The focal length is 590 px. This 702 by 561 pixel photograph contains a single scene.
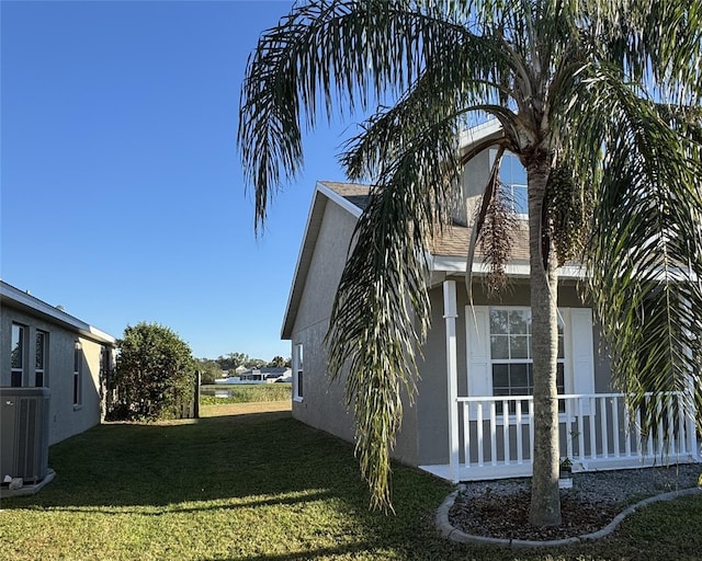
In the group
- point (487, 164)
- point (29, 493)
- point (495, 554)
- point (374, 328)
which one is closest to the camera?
point (374, 328)

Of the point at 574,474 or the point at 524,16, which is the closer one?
the point at 524,16

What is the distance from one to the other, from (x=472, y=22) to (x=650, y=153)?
2.86 metres

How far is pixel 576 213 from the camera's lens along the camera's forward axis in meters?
5.26

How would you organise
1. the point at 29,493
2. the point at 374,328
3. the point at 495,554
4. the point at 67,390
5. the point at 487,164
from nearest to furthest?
1. the point at 374,328
2. the point at 495,554
3. the point at 29,493
4. the point at 487,164
5. the point at 67,390

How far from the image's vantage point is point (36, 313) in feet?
37.5

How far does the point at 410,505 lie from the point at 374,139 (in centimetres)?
411

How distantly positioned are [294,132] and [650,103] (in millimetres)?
2932

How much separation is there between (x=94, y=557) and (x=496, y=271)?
490cm

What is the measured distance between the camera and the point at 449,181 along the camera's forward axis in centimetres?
512

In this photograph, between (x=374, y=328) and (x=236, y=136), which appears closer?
(x=374, y=328)

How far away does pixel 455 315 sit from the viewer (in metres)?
7.80

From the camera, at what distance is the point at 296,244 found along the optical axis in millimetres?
16141

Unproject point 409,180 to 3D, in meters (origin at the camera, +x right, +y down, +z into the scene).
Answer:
(0.47, -0.81, 4.72)

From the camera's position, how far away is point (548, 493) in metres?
5.50

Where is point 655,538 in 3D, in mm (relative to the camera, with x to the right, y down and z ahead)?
(2724, 2312, 5262)

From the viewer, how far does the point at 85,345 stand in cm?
1683

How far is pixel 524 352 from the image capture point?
9531 millimetres

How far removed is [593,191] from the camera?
3.87m

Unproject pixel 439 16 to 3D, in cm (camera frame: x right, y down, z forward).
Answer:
(85, -253, 563)

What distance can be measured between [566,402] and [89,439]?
35.1ft

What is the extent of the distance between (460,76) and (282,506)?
16.8 ft
